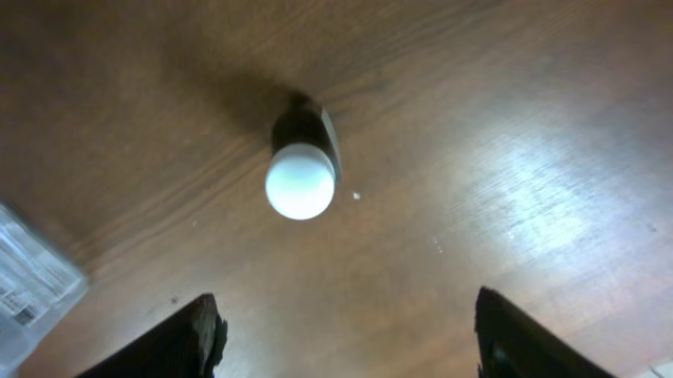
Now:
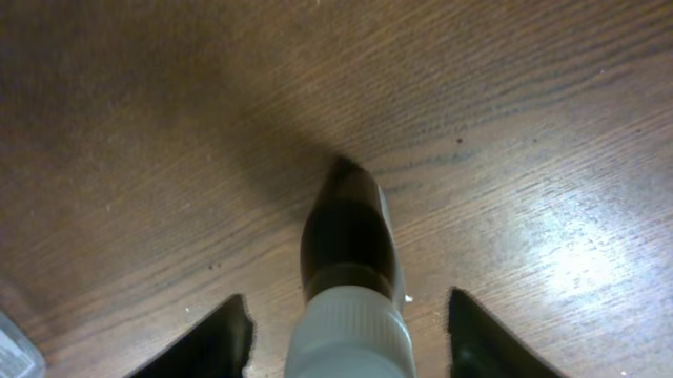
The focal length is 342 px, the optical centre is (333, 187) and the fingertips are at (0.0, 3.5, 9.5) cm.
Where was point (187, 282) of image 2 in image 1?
[192, 202]
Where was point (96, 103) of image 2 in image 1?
[109, 68]
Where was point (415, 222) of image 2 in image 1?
[355, 137]
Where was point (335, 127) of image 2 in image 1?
[290, 71]
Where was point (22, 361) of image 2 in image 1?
[70, 275]
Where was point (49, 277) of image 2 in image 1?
[84, 209]
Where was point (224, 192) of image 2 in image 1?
[214, 127]
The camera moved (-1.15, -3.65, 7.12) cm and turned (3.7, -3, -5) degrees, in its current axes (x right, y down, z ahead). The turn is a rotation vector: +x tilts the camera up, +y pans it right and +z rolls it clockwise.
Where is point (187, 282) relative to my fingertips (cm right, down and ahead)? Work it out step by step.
Same point in image 1: (192, 202)
Lens distortion: small
Without the rotation = (192, 202) rotated by (-3.7, 3, 5) degrees = (210, 212)
Parallax in y = 212 - 282 = -70 px
Pixels from centre = 212 - 187 = 25 px
Depth = (focal length * move down - pixels from centre * move ahead) / parallax = (342 * (-3.65) - 25 * 7.12) / (-70) = (-1248.3 - 178) / (-70) = -1426.3 / (-70) = 20.4 cm
Right of the camera = (x - centre x) * depth / focal length = (187 - 333) * 20.4 / 342 = -8.7 cm
Down from the camera = (y - centre y) * depth / focal length = (282 - 187) * 20.4 / 342 = 5.7 cm
From the fingertips = (right, down, depth) - fingertips = (-8.7, 5.7, 20.4) - (0.0, 3.5, 9.5) = (-8.7, 2.2, 10.9) cm
Between the fingers? no
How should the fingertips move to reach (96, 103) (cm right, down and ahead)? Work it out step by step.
Same point in image 1: (109, 68)
Lens distortion: small
Without the rotation = (109, 68) rotated by (-3.7, 3, 5) degrees = (148, 78)
Parallax in x = 148 - 96 = 52 px
Pixels from centre = 148 - 333 = -185 px
Depth = (focal length * move right - pixels from centre * move ahead) / parallax = (342 * (-1.15) - (-185) * 7.12) / 52 = (-393.3 - (-1317.2)) / 52 = 923.9 / 52 = 17.8 cm
Right of the camera ~ -12.5 cm
Down from the camera ~ -4.5 cm
From the fingertips = (right, down, depth) - fingertips = (-12.5, -4.5, 17.8) - (0.0, 3.5, 9.5) = (-12.5, -8.0, 8.3) cm
Between the fingers? no
